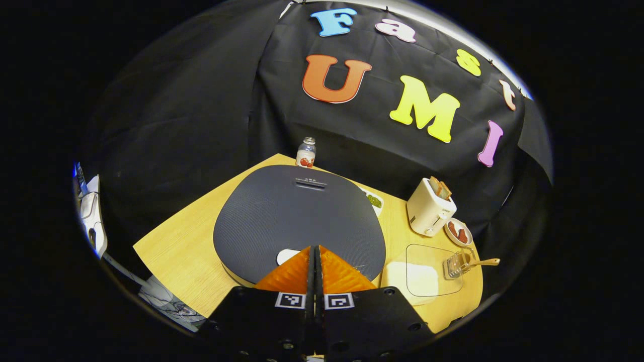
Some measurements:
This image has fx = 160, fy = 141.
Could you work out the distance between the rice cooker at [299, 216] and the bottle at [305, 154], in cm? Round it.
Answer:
approx. 37 centimeters
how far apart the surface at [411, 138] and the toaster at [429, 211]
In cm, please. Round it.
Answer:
approx. 44 centimeters
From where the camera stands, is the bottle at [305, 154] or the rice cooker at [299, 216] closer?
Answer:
the rice cooker
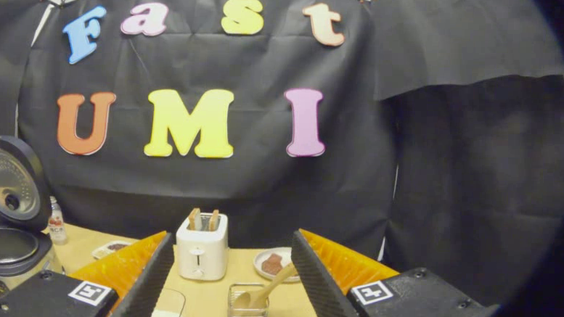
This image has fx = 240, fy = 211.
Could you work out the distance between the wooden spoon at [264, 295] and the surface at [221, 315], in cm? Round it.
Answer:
approx. 13 centimeters
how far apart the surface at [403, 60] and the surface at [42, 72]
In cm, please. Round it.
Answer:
approx. 169 centimeters
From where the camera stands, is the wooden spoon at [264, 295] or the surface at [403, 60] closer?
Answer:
the wooden spoon at [264, 295]
